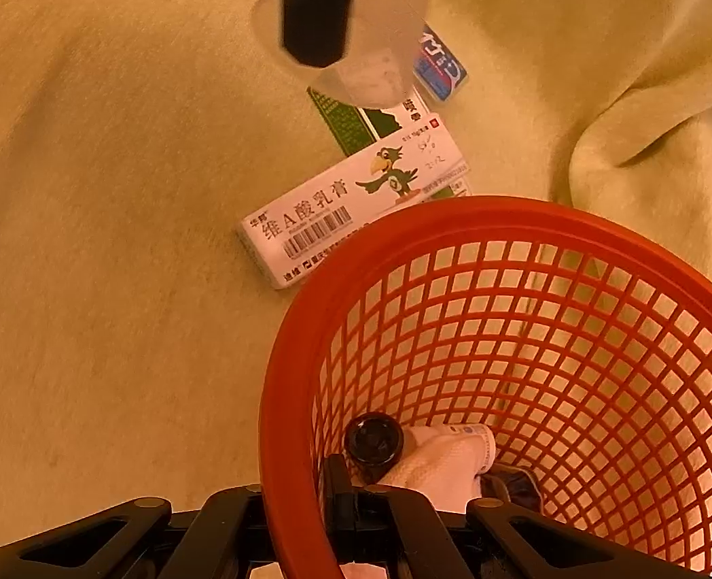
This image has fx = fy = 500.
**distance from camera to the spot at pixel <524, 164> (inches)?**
17.3 inches.

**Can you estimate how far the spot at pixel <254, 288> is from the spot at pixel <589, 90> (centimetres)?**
41.0 centimetres.

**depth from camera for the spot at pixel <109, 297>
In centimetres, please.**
23.3 centimetres.

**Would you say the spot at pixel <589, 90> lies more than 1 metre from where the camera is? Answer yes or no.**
No.

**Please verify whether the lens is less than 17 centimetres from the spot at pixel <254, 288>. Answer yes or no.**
No.

